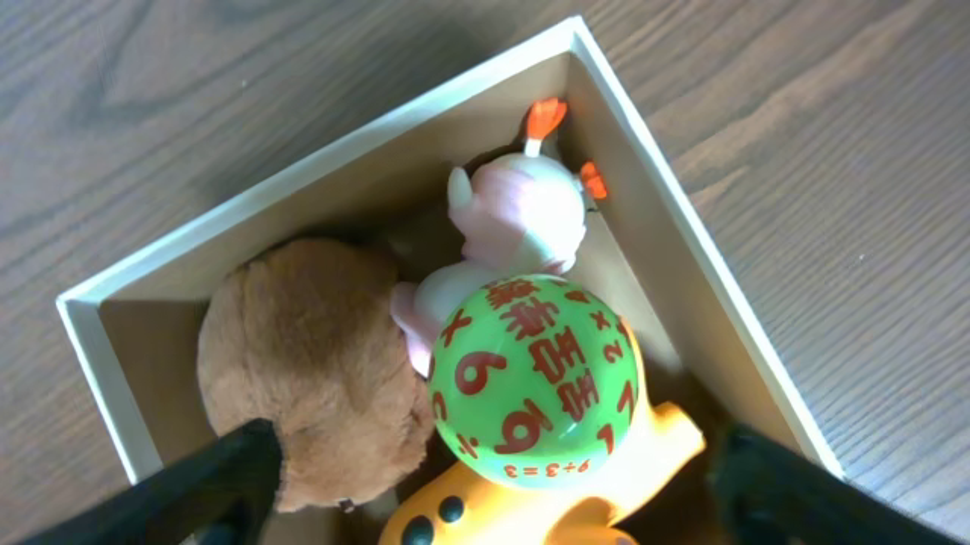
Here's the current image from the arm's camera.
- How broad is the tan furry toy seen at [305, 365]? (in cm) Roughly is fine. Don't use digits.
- Seven centimetres.
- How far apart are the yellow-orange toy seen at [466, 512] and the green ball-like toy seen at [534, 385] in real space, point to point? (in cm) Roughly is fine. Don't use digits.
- Eight centimetres.
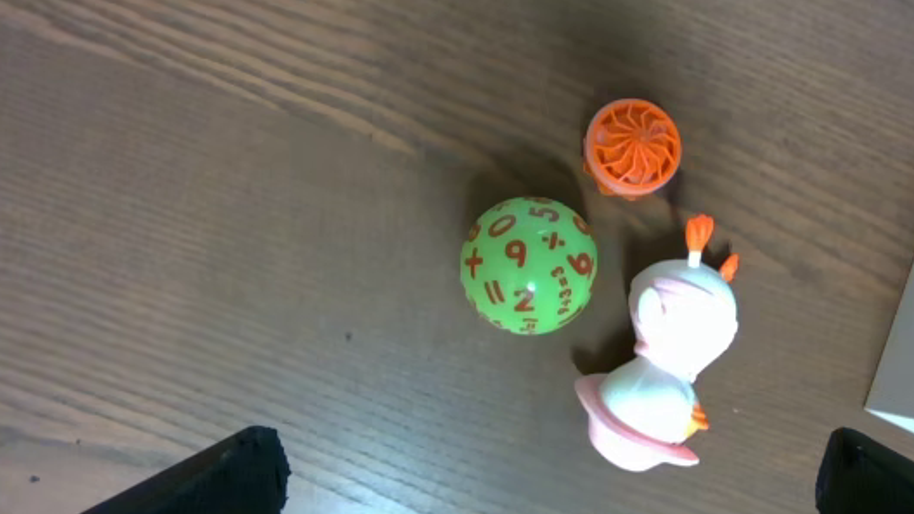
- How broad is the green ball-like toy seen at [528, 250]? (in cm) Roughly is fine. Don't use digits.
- Six centimetres.
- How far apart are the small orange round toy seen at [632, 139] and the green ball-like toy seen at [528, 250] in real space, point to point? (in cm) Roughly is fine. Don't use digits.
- Ten centimetres.
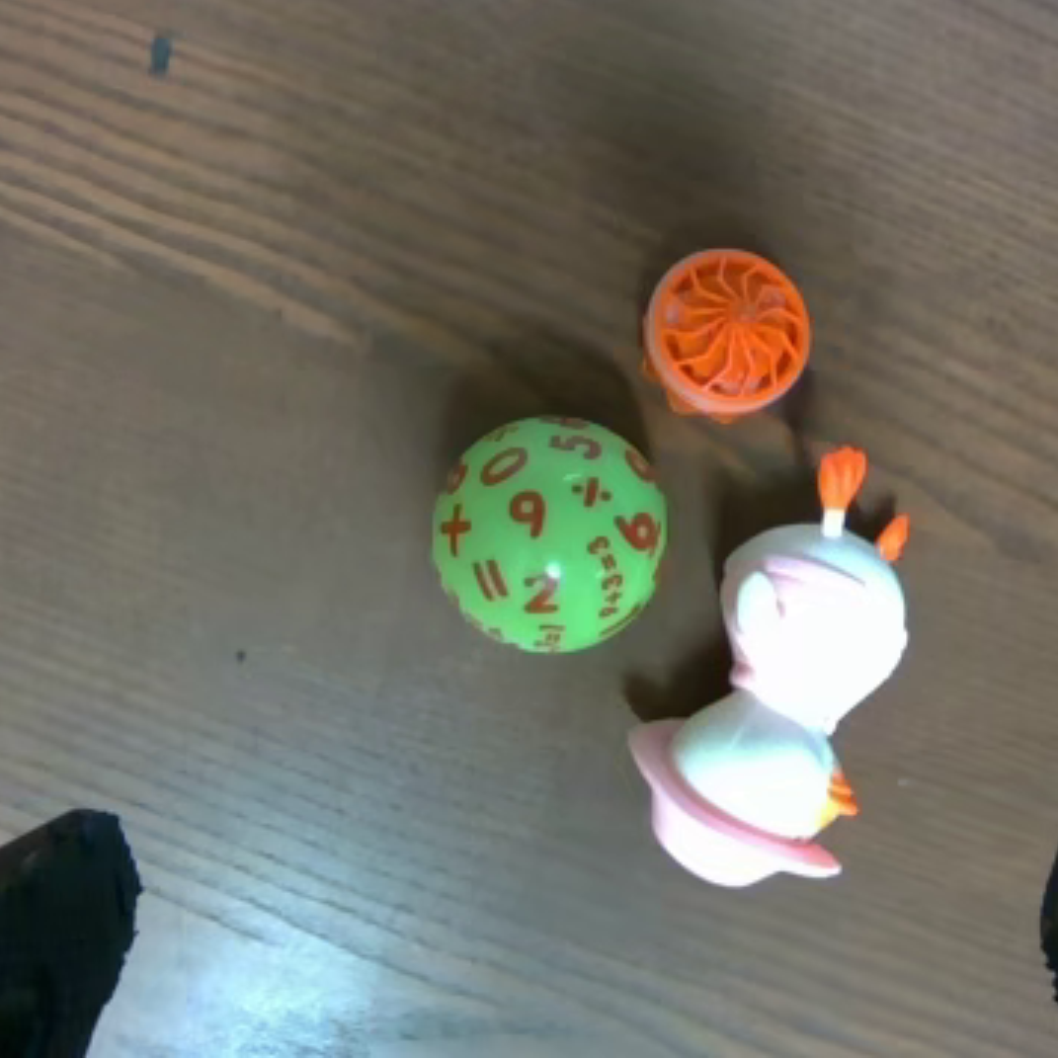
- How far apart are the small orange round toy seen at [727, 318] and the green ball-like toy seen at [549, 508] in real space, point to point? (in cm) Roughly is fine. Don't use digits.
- Ten centimetres.
